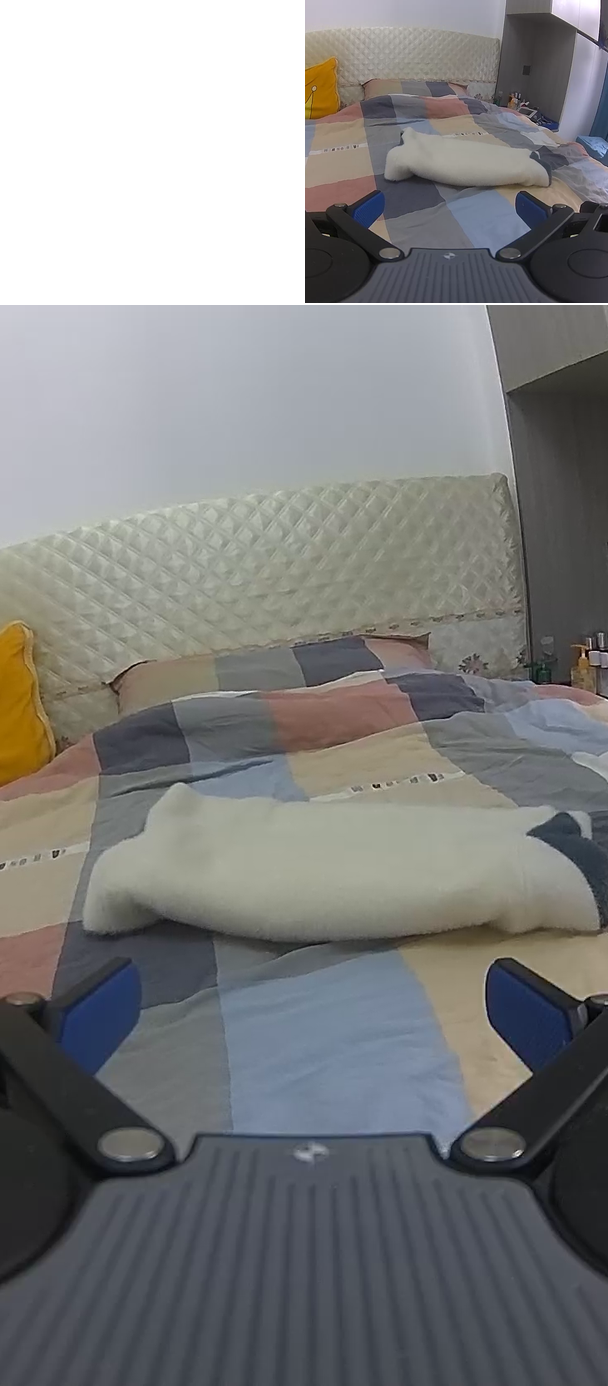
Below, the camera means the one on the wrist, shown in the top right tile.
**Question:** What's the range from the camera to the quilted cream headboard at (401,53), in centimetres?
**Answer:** Approx. 117.5 cm

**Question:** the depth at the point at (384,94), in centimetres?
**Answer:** Approx. 108.0 cm

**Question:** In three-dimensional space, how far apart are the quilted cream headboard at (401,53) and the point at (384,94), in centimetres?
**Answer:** Approx. 32.5 cm

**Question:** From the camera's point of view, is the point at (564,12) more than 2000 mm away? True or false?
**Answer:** False

